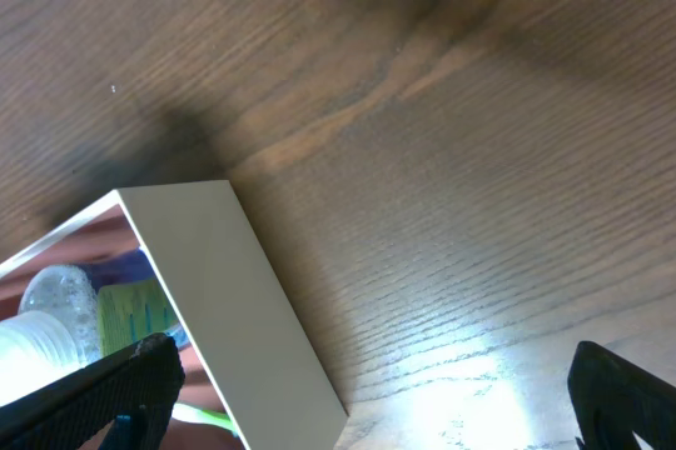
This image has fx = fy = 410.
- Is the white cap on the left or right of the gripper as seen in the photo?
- left
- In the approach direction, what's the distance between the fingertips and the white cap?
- 2.6 inches
